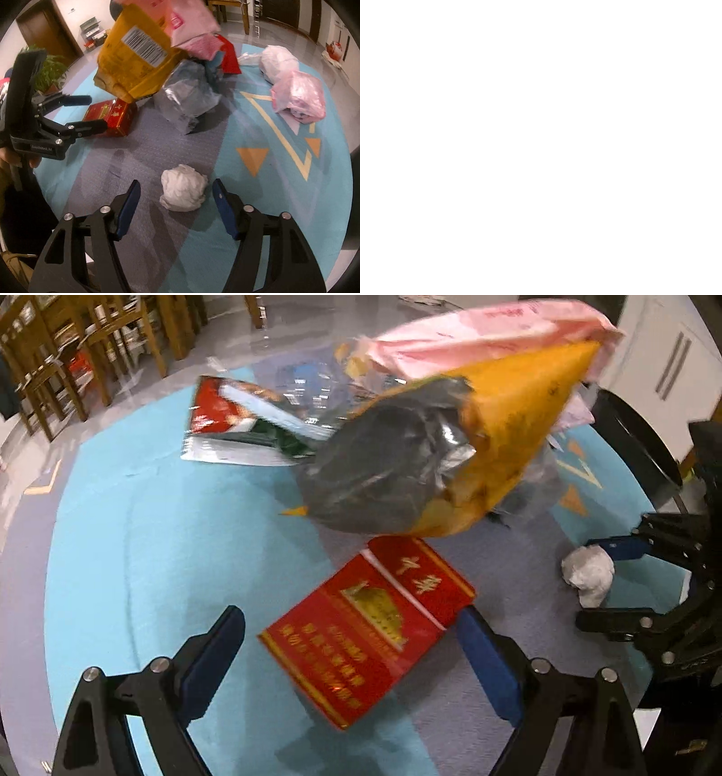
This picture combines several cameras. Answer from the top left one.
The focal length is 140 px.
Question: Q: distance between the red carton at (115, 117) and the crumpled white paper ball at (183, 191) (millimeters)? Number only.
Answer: 119

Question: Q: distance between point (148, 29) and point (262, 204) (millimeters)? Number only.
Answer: 170

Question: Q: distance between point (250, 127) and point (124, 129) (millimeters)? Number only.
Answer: 147

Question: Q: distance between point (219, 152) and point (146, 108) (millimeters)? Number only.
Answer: 110

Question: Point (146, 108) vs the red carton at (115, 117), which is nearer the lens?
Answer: red carton at (115, 117)

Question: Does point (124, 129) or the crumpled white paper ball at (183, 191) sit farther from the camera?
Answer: point (124, 129)

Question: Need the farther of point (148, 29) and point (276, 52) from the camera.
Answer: point (276, 52)

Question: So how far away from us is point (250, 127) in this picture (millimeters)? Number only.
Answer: 137

